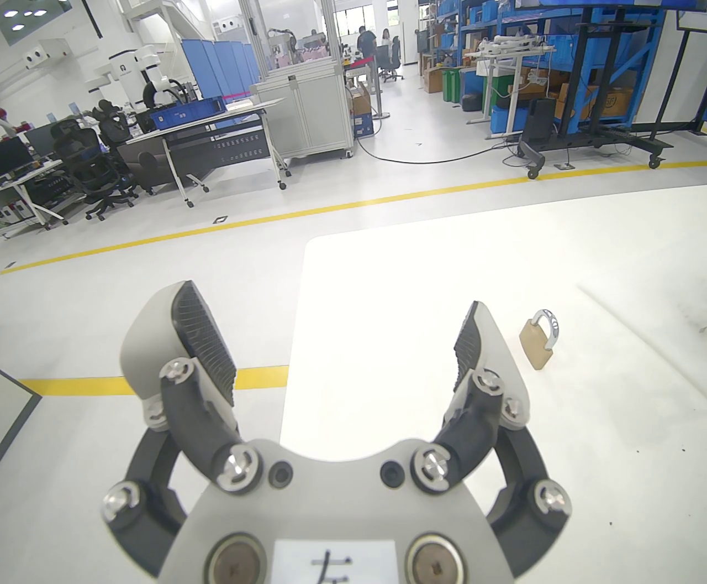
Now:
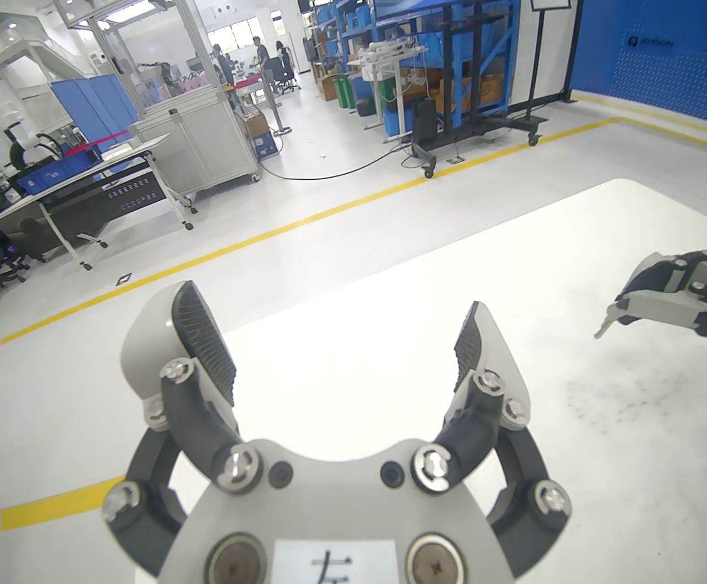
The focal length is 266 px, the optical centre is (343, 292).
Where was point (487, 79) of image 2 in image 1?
[615, 91]
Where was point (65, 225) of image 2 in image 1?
[178, 164]
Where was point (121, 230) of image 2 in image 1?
[222, 180]
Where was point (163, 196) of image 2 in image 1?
[267, 153]
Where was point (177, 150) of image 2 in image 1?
[286, 114]
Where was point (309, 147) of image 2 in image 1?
[406, 133]
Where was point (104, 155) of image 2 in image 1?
[228, 105]
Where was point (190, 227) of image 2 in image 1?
[283, 186]
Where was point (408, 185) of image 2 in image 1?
[507, 182]
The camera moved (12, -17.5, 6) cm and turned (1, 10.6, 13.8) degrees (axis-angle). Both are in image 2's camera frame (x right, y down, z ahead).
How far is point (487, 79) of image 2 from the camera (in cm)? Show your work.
In image 1: (615, 91)
Lens distortion: too large to triangulate
Depth ≈ 237.2 cm
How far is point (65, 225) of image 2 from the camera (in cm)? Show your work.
In image 1: (178, 164)
Lens distortion: too large to triangulate
Depth ≈ 228.8 cm
